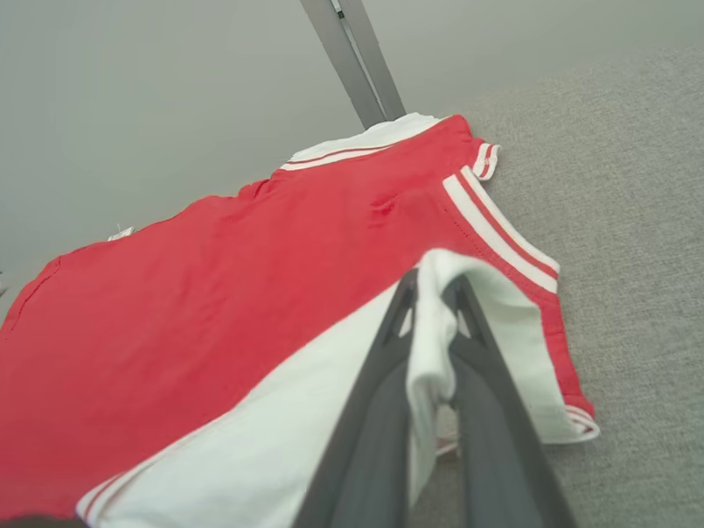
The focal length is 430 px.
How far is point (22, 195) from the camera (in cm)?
82.2
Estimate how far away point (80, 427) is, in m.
0.23
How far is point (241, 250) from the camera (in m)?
0.30
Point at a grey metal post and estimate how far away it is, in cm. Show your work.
Pixel: (339, 28)
Opposite edges: (316, 32), (364, 9)
Size in the image = √((364 - 316)² + (32 - 9)²) = 53 px
Real size ≈ 7.7 cm
Distance from the camera = focal length × real size / size in the image = 430 × 7.7 / 53 = 62.5 cm
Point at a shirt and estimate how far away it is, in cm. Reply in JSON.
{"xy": [225, 299], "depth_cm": 26.1}
